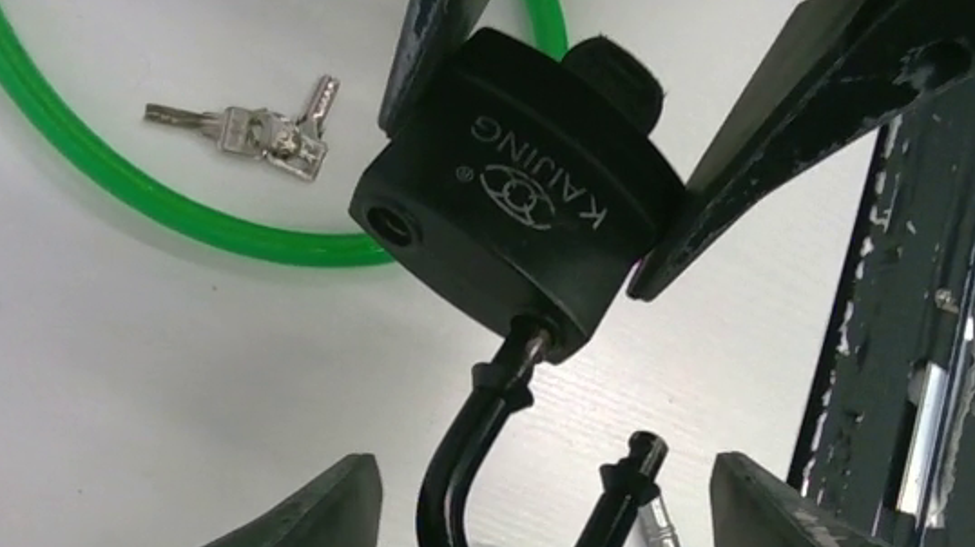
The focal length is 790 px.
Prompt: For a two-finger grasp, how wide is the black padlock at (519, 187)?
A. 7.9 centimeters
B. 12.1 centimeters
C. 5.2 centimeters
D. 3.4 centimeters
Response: C

